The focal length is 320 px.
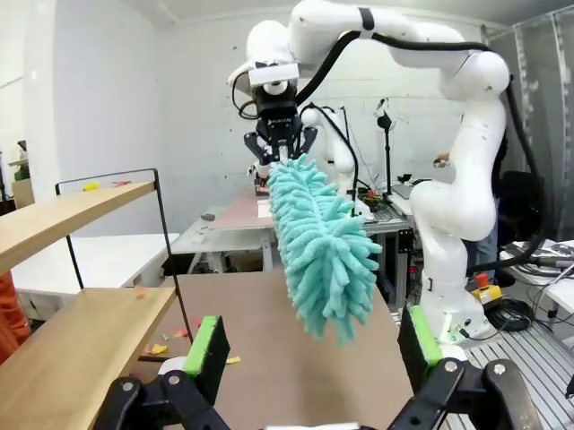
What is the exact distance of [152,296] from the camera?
0.480m

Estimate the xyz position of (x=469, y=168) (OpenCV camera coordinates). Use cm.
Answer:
(37.4, -13.3, 61.2)

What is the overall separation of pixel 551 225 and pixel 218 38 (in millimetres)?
3971

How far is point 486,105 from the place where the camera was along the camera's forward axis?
584 millimetres

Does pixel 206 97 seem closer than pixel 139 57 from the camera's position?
No

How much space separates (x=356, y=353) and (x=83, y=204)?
493mm

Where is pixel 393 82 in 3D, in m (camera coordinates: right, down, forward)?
(1.069, -1.598, 3.125)

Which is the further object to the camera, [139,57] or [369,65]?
[369,65]

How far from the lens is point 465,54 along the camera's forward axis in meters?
0.544

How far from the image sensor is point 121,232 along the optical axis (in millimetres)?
2220

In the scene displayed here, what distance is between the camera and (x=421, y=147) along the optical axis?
332.8 cm

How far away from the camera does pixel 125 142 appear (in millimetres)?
2330

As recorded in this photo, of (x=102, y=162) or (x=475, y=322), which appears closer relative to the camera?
(x=475, y=322)

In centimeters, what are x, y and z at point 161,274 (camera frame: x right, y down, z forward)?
(-114.5, 37.6, 263.7)

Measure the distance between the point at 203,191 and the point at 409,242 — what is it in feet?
7.769

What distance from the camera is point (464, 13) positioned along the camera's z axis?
9.138 ft

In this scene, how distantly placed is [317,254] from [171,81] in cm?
353.8

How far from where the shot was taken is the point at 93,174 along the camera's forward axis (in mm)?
1882

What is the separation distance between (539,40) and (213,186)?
156.35 inches

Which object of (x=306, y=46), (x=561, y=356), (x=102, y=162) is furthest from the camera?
(x=102, y=162)

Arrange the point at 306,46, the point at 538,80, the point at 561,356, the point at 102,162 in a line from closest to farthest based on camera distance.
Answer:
the point at 306,46
the point at 561,356
the point at 102,162
the point at 538,80

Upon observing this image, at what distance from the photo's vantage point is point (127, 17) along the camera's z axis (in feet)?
6.884

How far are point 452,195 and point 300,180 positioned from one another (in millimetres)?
465
